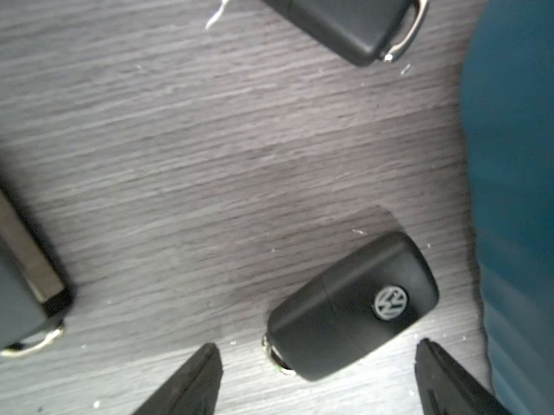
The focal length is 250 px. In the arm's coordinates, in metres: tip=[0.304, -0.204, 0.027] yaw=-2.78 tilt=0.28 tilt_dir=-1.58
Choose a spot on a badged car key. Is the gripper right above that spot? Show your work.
Badged car key: pixel (352, 307)
Spot straight below the gripper: (314, 356)
Gap right in the picture ~ 0.014 m
Gap up in the picture ~ 0.019 m
Picture right, in the arm's axes = (cos(yaw), sin(yaw)) = (cos(-2.78), sin(-2.78)) = (-0.935, -0.354)
Picture up, in the arm's axes = (-sin(yaw), cos(yaw)) = (0.354, -0.935)
Move = gap right * picture right + gap up * picture up = 0.014 * (-0.935, -0.354) + 0.019 * (0.354, -0.935) = (-0.006, -0.023) m
Target = tip + move = (0.304, -0.204) + (-0.006, -0.023) = (0.298, -0.227) m
Length of the move = sqrt((-0.006)**2 + (-0.023)**2) = 0.024 m
Lined up (within 0.02 m)? 0.024 >= 0.02, so no
